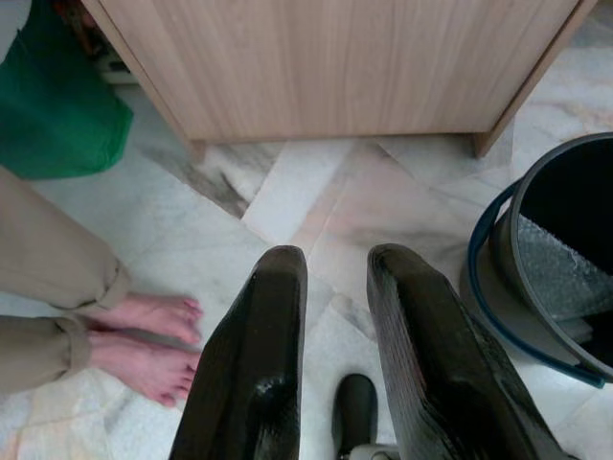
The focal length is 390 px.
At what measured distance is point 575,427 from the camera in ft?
1.966

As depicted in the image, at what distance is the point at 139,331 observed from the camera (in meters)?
0.665

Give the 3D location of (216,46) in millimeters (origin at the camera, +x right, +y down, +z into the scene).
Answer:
(-121, -237, 495)

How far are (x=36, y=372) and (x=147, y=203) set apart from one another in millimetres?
358

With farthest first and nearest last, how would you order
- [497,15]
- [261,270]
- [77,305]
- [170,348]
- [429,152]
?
[429,152] → [170,348] → [77,305] → [497,15] → [261,270]

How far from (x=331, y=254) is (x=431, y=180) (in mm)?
243

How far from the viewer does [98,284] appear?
53.1 centimetres

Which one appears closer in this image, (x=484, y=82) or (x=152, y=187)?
(x=484, y=82)

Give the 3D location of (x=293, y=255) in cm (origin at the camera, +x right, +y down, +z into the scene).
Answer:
(-0.4, 0.6, 9.2)

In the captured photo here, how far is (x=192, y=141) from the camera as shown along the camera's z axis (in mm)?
730

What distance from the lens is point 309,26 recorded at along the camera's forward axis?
46.5 cm

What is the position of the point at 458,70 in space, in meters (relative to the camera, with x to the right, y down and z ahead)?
(0.202, -0.221, 0.530)

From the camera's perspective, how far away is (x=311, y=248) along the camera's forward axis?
2.359ft

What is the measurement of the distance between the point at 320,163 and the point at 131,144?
40.6 centimetres

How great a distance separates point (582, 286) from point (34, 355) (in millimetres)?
768

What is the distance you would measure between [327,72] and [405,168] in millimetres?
295

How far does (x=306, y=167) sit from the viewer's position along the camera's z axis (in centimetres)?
77.3

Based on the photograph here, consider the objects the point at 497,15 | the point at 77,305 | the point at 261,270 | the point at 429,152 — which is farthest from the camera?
the point at 429,152

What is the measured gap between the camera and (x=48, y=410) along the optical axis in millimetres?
662

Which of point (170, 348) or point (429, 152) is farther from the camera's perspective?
point (429, 152)

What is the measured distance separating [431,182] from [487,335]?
72.3 cm

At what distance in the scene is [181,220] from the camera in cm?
75.3
